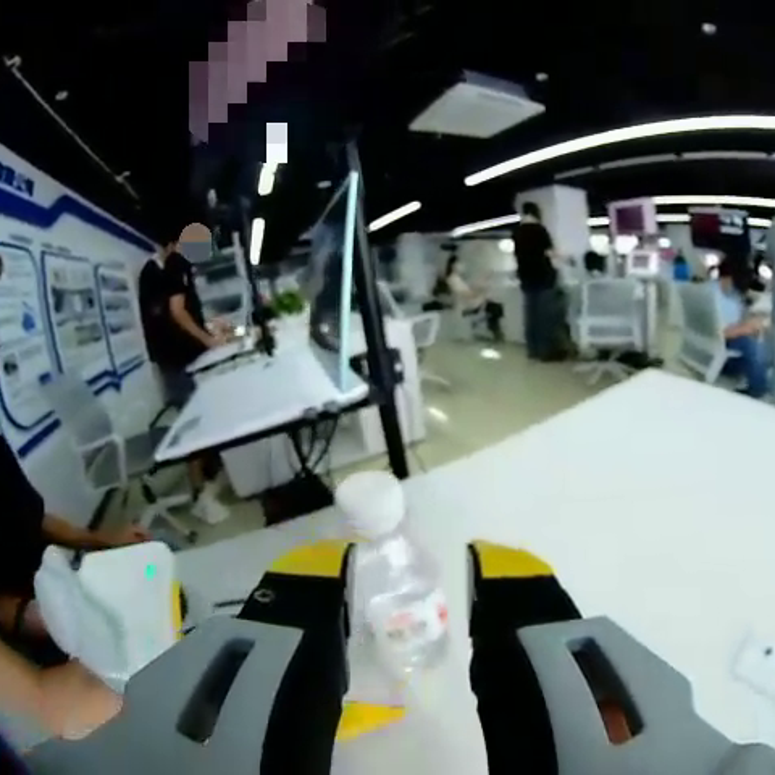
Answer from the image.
Q1. Is the white cap at <368, 496> too wide to fit in the gripper, which opens to 2.1 inches? Write 1 for yes and 0 for no.
A1. 0

Q2. Relative to the white cap at <368, 496>, where is the bottle at <397, 596> along the camera's left/right, up/down and forward/back axes? [inches]
A2. Right: 0.5 inches, down: 2.3 inches, forward: 0.2 inches.

